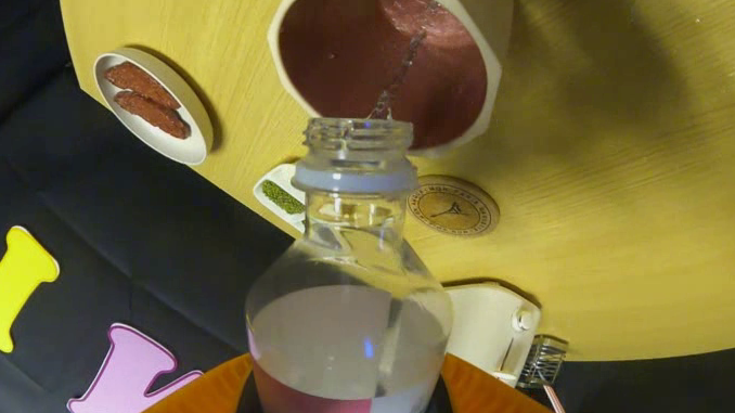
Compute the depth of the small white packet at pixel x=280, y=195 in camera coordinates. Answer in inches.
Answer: 17.7in.
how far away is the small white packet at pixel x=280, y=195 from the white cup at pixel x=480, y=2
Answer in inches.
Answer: 15.4in.
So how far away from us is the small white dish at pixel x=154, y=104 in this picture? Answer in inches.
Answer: 14.5in.
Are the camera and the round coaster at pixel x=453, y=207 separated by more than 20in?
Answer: No.
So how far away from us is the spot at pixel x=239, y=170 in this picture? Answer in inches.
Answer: 18.9in.
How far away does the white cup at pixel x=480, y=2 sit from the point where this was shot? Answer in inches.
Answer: 3.7in.
